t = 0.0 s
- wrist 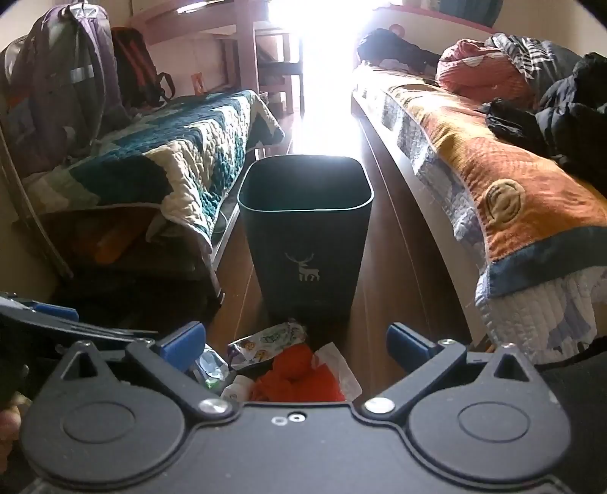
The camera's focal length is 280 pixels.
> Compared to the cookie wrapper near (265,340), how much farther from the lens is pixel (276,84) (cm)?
Approximately 119.5 cm
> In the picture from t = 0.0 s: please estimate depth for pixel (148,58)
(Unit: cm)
Approximately 71.4 cm
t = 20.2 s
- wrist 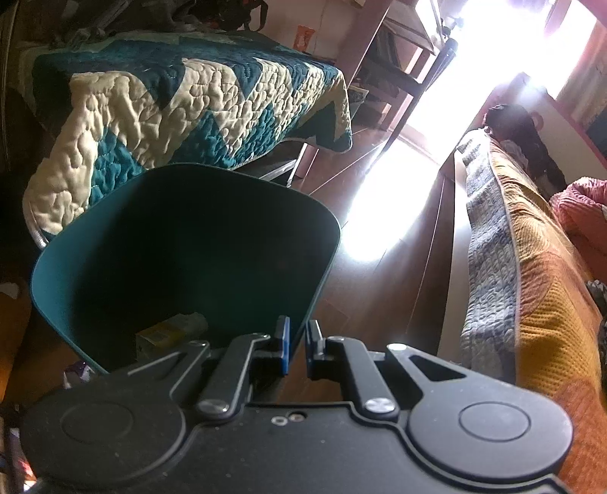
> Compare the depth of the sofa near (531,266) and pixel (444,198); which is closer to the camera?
The sofa near (531,266)
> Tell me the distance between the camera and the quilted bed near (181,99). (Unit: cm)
Approximately 24.8 cm
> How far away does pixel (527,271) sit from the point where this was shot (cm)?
Approximately 27.5 cm
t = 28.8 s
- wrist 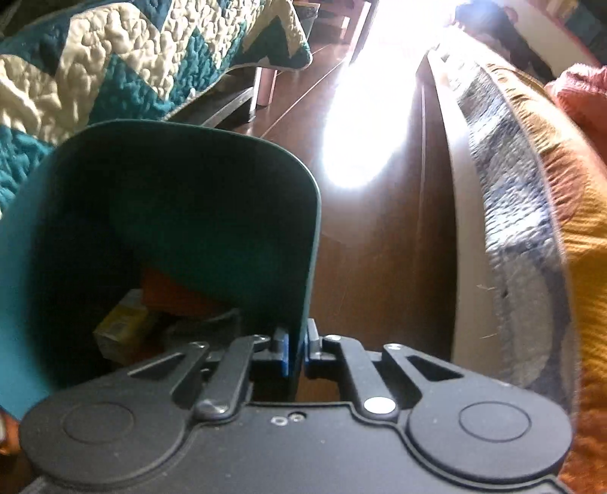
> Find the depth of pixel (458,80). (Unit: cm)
Approximately 51.0 cm
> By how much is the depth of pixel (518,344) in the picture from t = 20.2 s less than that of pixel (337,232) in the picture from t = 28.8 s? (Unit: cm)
32.2 cm
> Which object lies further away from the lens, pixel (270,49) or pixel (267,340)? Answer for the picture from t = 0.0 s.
Pixel (270,49)
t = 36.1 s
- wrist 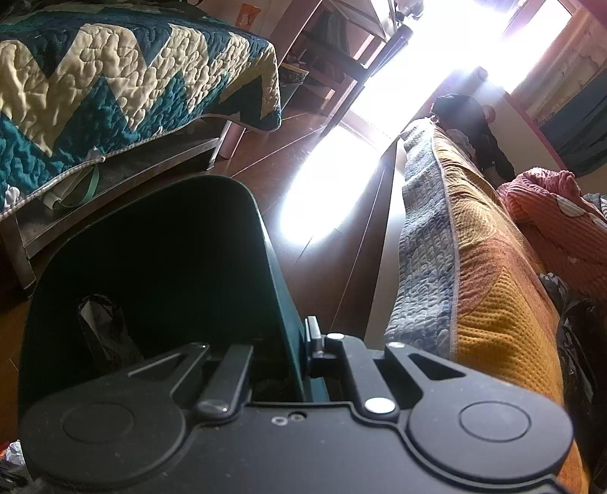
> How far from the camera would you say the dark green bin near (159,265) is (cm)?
Approximately 21.5 cm
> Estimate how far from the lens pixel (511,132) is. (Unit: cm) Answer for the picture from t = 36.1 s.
Approximately 118.6 cm
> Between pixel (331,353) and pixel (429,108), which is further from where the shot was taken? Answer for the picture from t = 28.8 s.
Pixel (429,108)
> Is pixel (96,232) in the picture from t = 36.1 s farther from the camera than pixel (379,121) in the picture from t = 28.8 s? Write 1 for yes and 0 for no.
0
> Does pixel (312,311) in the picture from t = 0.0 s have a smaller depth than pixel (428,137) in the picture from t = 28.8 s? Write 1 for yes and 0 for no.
1
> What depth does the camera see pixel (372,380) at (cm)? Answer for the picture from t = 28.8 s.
Approximately 6.7 cm
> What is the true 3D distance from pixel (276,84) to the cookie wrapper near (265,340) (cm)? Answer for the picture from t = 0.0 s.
Approximately 182.4 cm
